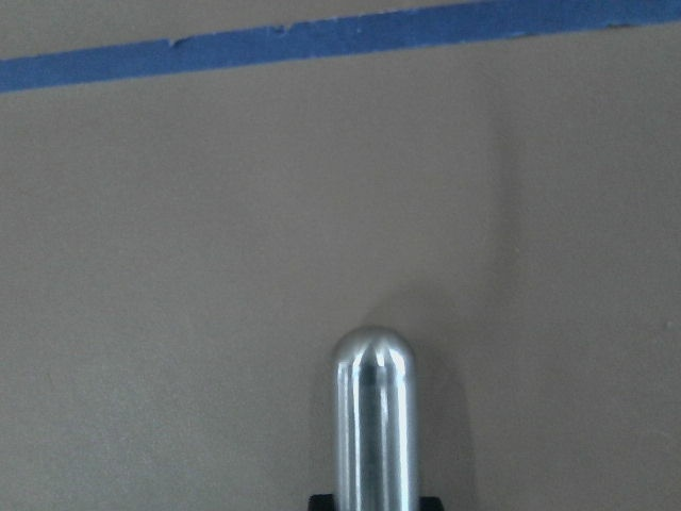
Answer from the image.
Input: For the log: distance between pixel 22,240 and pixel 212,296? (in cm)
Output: about 6.9 cm
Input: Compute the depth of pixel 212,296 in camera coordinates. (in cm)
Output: about 15.9 cm
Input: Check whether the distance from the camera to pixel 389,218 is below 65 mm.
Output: no
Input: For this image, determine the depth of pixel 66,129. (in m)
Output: about 0.156 m
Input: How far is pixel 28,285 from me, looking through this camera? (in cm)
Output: about 17.0 cm
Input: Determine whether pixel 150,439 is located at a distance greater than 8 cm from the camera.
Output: yes
